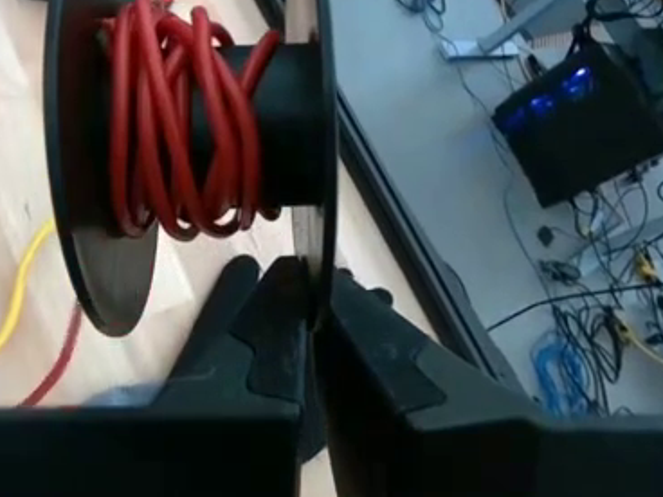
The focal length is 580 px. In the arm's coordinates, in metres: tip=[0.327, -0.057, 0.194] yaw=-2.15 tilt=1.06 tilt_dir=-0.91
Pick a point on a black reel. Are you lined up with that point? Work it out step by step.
Black reel: at (197, 128)
Where the gripper would land if lowered straight down: (42, 457)
Offset right in the picture ≈ -0.028 m (as if seen from straight overhead; perspective puts the point's pixel right of the landing spot)
Offset up in the picture ≈ 0.019 m
Picture right, in the arm's axes = (cos(yaw), sin(yaw)) = (cos(-2.15), sin(-2.15)) = (-0.547, -0.837)
Picture up, in the arm's axes = (-sin(yaw), cos(yaw)) = (0.837, -0.547)
Move = offset right · picture right + offset up · picture up = -0.028 · (-0.547, -0.837) + 0.019 · (0.837, -0.547) = (0.031, 0.013) m
New position = tip + move = (0.327, -0.057) + (0.031, 0.013) = (0.358, -0.044) m
Distance to move = √(0.031² + 0.013²) = 0.034 m
Lined up (within 0.02 m)? 0.034 ≥ 0.02, so no
